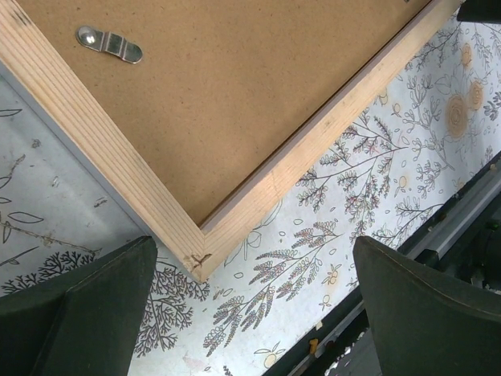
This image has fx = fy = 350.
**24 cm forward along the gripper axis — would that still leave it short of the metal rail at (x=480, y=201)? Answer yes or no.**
No.

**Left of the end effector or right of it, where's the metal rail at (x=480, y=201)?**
Right.

